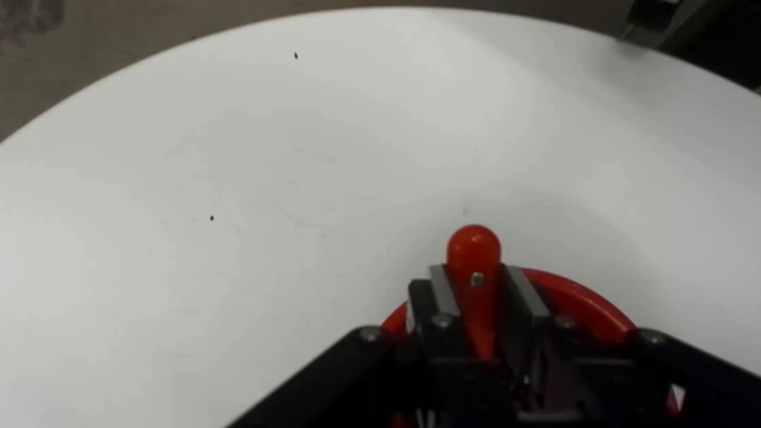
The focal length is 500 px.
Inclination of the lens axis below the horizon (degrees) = 81
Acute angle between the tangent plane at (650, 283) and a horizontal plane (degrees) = 0
